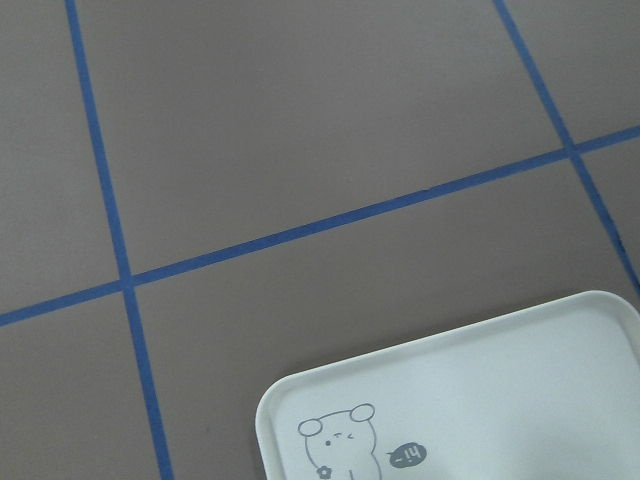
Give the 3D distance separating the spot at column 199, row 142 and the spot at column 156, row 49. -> roughly 0.110 m
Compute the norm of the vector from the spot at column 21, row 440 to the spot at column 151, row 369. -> roughly 0.113 m
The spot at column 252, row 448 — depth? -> roughly 0.356 m
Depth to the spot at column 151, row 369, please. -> roughly 0.373 m
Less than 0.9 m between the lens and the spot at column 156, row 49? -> yes
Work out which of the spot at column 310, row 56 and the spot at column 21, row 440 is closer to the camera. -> the spot at column 21, row 440
